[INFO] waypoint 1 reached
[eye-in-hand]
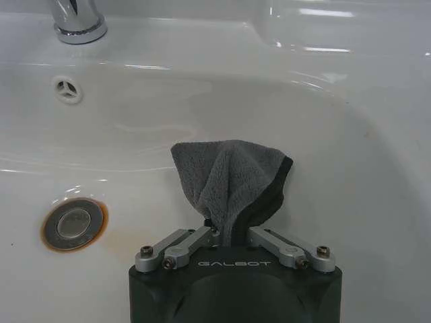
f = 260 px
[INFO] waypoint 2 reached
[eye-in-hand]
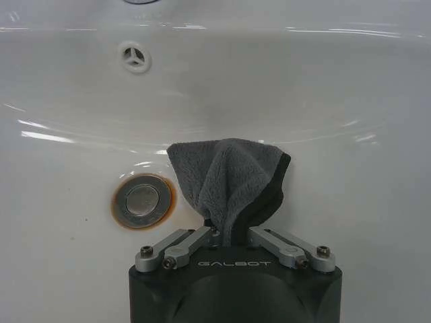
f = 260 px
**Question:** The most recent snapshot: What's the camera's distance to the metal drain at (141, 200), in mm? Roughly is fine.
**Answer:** ~260 millimeters

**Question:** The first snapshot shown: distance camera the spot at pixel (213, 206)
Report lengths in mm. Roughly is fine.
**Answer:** ~175 millimeters

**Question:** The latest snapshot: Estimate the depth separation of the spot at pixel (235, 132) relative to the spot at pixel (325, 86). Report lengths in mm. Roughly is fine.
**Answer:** ~48 millimeters

